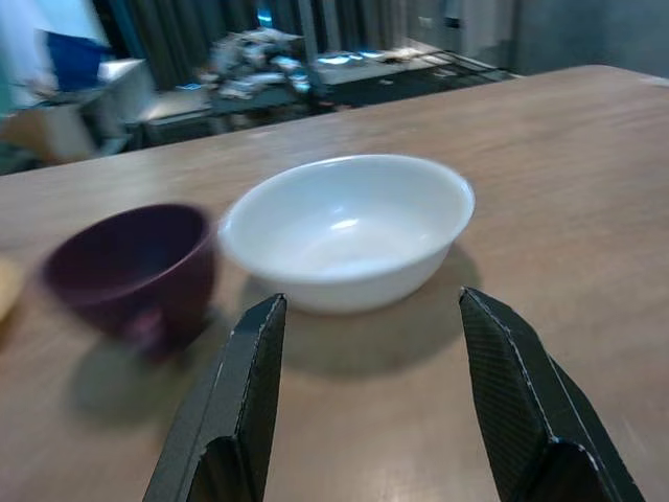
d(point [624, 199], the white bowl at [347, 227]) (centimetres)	20.4
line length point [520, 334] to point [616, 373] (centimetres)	15.4
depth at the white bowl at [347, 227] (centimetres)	32.1
